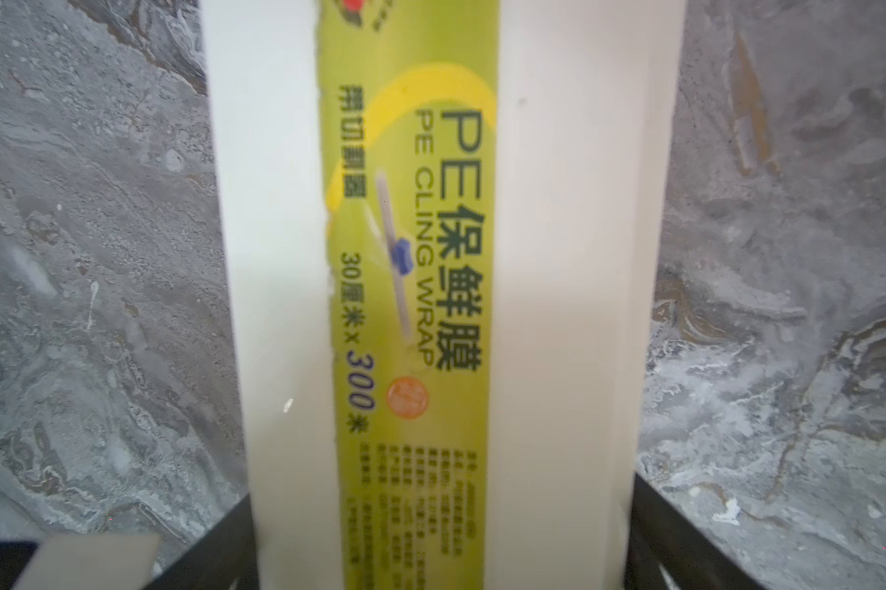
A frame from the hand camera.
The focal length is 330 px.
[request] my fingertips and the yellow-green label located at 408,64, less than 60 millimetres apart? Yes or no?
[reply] no
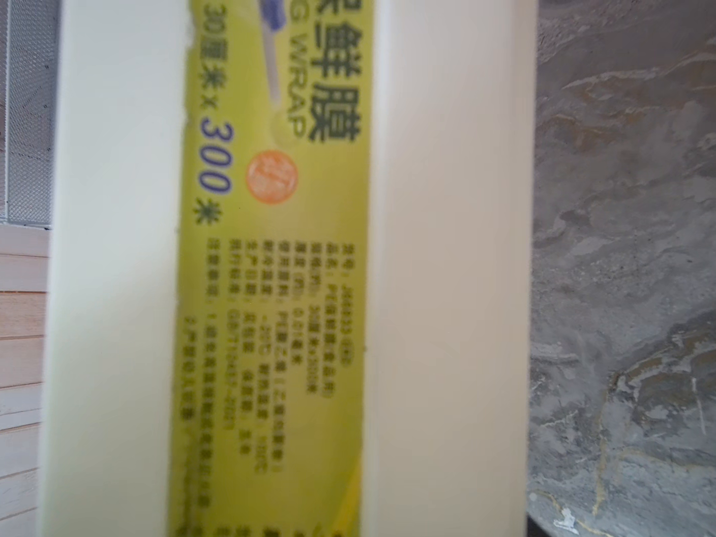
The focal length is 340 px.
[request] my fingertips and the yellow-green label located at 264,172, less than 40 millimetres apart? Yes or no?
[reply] no
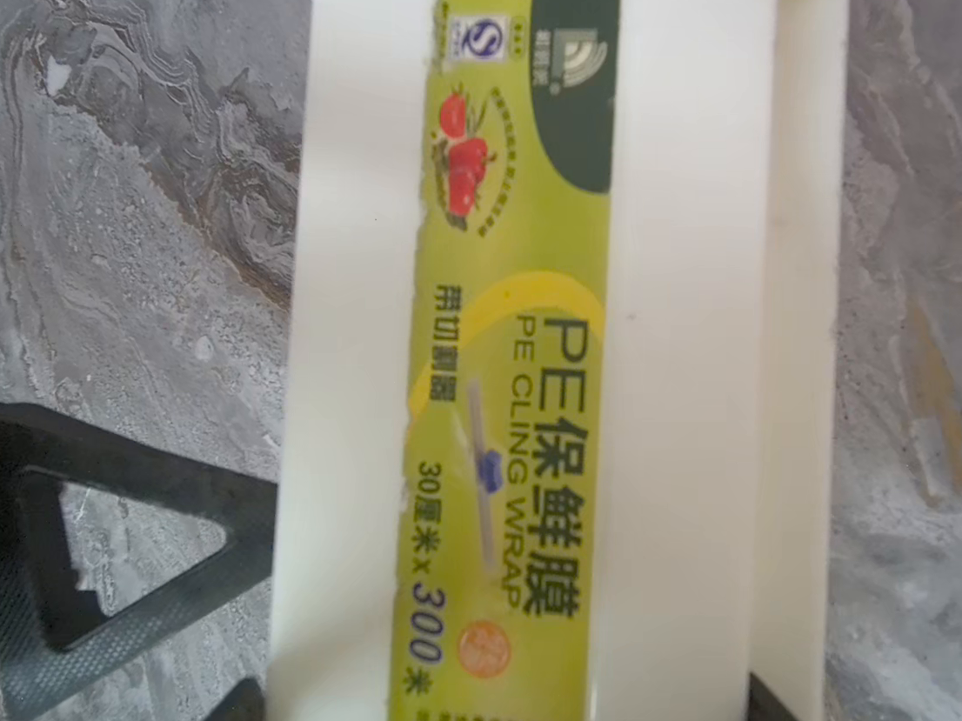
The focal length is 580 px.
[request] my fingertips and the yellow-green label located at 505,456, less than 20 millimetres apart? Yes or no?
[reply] no
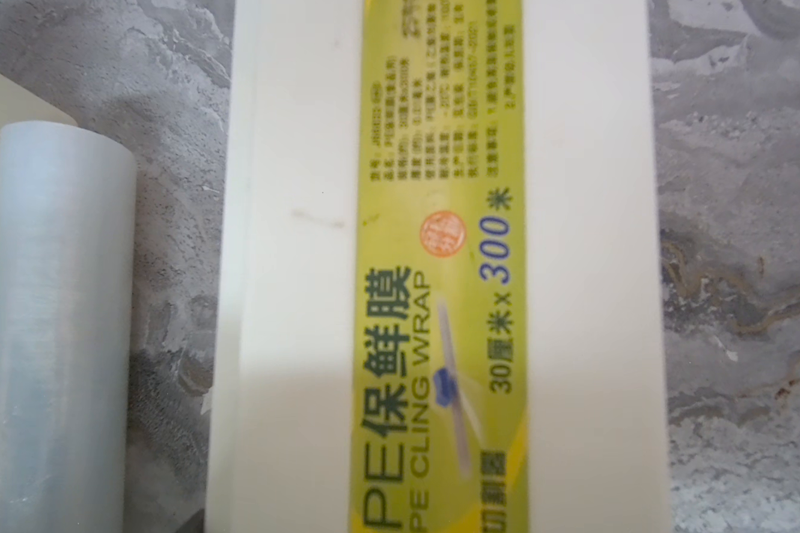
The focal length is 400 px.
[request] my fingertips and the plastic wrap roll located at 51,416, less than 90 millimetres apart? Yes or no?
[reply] no
